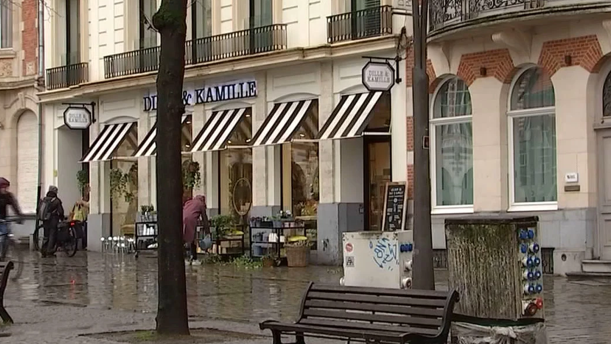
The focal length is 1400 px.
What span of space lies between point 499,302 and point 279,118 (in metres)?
20.5

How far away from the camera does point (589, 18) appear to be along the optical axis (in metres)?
24.1

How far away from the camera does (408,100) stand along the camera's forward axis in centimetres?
2857

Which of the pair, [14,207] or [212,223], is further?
[212,223]

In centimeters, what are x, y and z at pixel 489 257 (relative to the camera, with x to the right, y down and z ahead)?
(153, 71, 1165)

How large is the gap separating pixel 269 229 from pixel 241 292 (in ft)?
27.5

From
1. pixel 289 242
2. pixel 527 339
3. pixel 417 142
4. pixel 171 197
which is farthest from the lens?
pixel 289 242

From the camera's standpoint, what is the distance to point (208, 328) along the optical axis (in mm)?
16483

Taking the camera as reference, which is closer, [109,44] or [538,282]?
[538,282]

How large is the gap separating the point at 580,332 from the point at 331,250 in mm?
15057

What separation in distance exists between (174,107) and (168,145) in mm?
430

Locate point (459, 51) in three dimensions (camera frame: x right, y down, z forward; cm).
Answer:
(299, -234, 2716)

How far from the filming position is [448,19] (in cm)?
2601

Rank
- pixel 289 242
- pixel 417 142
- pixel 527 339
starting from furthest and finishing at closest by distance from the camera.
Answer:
1. pixel 289 242
2. pixel 417 142
3. pixel 527 339

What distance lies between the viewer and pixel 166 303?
15182 mm

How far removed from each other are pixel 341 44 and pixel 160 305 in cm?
1543

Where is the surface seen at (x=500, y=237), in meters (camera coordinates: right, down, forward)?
(1.61, 0.54, 11.58)

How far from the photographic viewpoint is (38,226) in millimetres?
38320

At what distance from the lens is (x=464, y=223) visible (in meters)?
11.9

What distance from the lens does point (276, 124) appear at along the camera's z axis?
104 ft

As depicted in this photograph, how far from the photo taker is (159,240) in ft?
50.2

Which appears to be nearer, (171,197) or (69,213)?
(171,197)

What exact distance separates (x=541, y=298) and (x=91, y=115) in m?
28.0
